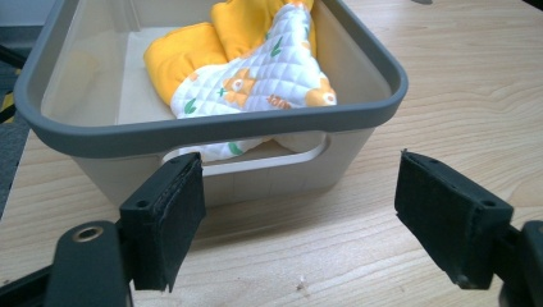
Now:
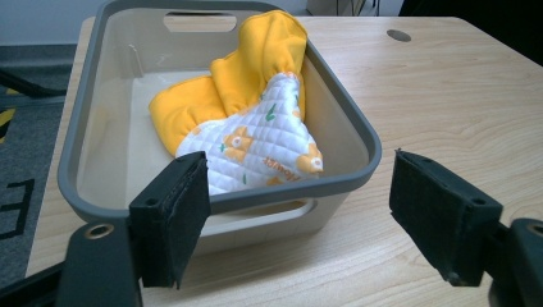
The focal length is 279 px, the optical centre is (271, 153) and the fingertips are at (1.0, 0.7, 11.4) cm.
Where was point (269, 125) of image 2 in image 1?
[275, 60]
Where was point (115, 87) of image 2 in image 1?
[108, 39]
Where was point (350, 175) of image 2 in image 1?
[370, 104]
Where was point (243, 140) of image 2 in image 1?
[245, 82]
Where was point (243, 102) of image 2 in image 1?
[247, 46]
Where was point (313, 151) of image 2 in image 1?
[325, 86]
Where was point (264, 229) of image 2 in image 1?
[267, 179]
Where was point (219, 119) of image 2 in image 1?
[219, 64]
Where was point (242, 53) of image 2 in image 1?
out of view
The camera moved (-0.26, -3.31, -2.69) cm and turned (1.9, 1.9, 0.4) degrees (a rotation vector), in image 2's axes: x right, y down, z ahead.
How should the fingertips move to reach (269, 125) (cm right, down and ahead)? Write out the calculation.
Same point in image 1: (275, 60)
Lens distortion: small
With the camera's turn undone = (275, 60) rotated by (-1.9, -1.9, -0.4) degrees = (265, 70)
Shift in y = 70 - 125 = -55 px
Pixels from centre = 70 - 153 = -83 px
Depth = (focal length · move down - pixels from centre · move ahead) / shift = (279 · (-3.31) - (-83) · (-2.69)) / (-55) = (-923.49 - 223.27) / (-55) = -1146.76 / (-55) = 20.9 cm
Right of the camera = (x - centre x) · depth / focal length = (269 - 271) · 20.9 / 279 = -0.1 cm
Down from the camera = (y - centre y) · depth / focal length = (125 - 153) · 20.9 / 279 = -2.1 cm
From the fingertips = (right, down, depth) - fingertips = (-0.1, -2.1, 20.9) - (1.0, 0.7, 11.4) = (-1.1, -2.8, 9.5) cm
Between the fingers? no
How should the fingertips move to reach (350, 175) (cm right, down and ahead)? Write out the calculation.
Same point in image 1: (370, 104)
Lens distortion: small
With the camera's turn undone = (370, 104) rotated by (-1.9, -1.9, -0.4) degrees = (359, 113)
Shift in y = 113 - 175 = -62 px
Pixels from centre = 113 - 153 = -40 px
Depth = (focal length · move down - pixels from centre · move ahead) / shift = (279 · (-3.31) - (-40) · (-2.69)) / (-62) = (-923.49 - 107.6) / (-62) = -1031.09 / (-62) = 16.6 cm
Right of the camera = (x - centre x) · depth / focal length = (350 - 271) · 16.6 / 279 = 4.7 cm
Down from the camera = (y - centre y) · depth / focal length = (175 - 153) · 16.6 / 279 = 1.3 cm
From the fingertips = (right, down, depth) - fingertips = (4.7, 1.3, 16.6) - (1.0, 0.7, 11.4) = (3.7, 0.6, 5.2) cm
Between the fingers? no
